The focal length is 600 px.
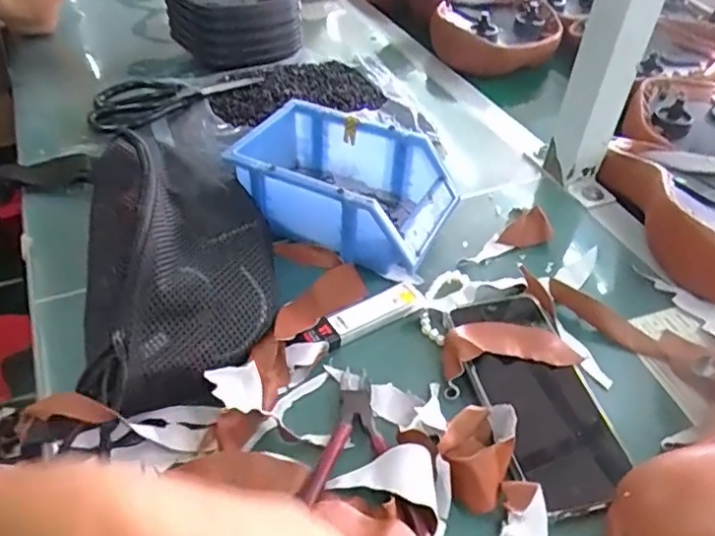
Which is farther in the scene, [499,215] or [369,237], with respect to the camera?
[499,215]

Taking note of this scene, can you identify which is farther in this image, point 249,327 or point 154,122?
point 154,122

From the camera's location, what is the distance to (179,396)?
40.0 centimetres

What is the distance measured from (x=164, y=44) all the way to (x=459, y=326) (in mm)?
637

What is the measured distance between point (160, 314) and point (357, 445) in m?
0.157

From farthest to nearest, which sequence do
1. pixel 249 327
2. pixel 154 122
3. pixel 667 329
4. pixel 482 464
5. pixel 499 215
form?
pixel 154 122 > pixel 499 215 > pixel 667 329 > pixel 249 327 > pixel 482 464

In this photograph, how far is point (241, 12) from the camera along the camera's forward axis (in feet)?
2.691

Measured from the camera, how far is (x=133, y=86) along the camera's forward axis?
0.723m

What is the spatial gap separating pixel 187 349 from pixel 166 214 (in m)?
0.120

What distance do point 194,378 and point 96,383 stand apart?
6.1 cm

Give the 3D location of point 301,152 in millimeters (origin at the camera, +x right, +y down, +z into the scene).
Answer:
(-55, -115, 597)

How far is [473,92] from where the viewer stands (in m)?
0.868

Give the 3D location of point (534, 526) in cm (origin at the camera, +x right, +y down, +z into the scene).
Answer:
(10.1, 14.7, 34.3)

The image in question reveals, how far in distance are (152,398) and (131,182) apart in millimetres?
171

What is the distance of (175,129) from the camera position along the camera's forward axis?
2.201 ft

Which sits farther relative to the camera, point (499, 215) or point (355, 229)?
point (499, 215)

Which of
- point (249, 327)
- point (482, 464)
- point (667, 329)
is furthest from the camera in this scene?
point (667, 329)

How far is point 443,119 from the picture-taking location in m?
0.851

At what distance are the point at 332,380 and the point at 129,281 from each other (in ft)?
0.513

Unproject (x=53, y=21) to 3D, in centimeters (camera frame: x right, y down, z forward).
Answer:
(-39.7, -32.2, 78.5)

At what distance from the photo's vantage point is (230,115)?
25.76 inches

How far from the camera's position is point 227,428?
37.1 cm

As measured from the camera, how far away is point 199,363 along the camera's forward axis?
40.4cm
